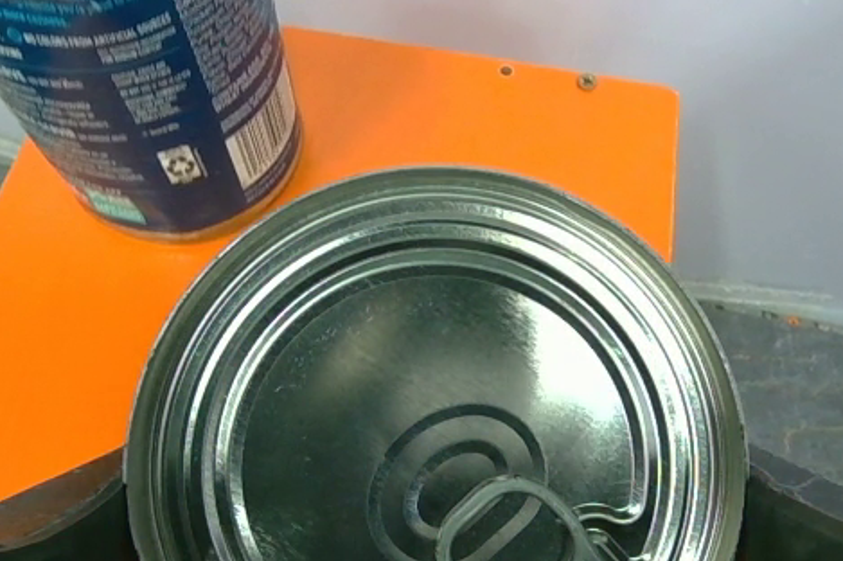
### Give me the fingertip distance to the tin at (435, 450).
roughly 5.3 cm

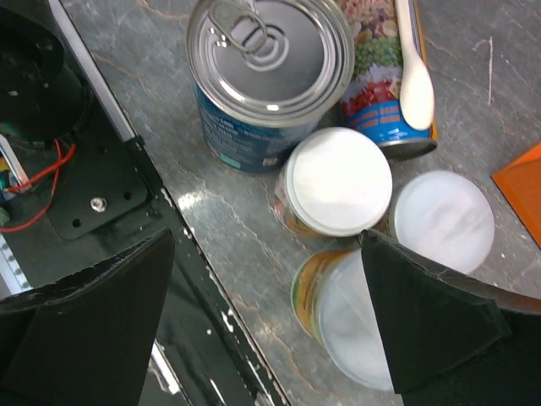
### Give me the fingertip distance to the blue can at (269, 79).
roughly 8.1 cm

